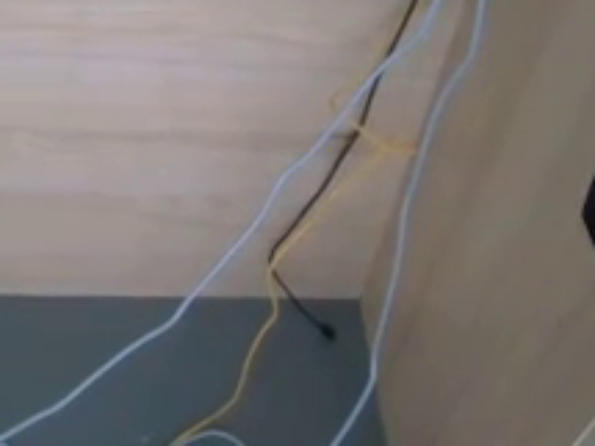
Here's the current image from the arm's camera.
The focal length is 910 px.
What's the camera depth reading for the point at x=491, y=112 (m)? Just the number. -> 0.98
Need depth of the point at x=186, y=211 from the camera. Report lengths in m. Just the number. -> 1.24
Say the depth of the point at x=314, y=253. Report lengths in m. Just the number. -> 1.32
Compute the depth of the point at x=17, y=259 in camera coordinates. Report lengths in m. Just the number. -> 1.27
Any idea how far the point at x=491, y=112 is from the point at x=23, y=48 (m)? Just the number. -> 0.51
